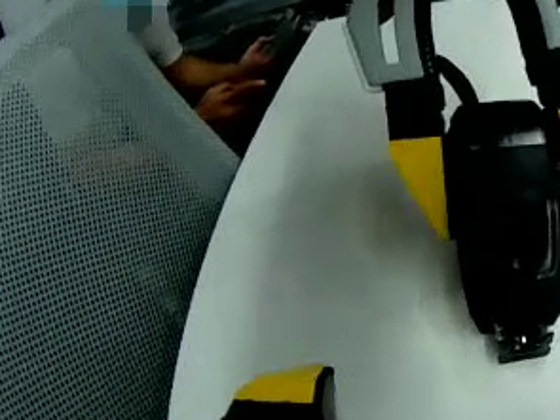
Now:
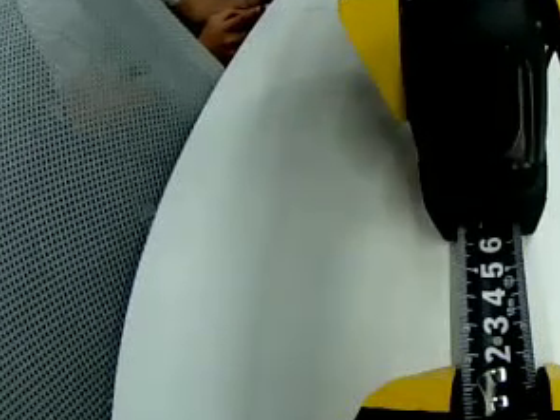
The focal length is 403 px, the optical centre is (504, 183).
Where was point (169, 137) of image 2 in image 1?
[190, 223]
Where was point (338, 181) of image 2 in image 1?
[373, 275]
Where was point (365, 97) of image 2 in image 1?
[386, 194]
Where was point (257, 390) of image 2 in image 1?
out of view
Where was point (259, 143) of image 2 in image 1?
[287, 236]
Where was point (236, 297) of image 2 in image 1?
hidden
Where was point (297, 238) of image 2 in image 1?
[339, 328]
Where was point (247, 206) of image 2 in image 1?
[285, 297]
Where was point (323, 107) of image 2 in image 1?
[347, 203]
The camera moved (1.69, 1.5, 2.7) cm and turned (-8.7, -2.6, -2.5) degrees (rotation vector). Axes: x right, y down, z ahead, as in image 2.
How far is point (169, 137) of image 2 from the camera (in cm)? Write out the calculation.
Match in image 1: (190, 223)
Lens distortion: too large to triangulate
Estimated depth ≈ 20.0 cm
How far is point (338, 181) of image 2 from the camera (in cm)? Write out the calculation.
Match in image 1: (373, 275)
Lens distortion: too large to triangulate
Estimated depth ≈ 17.4 cm
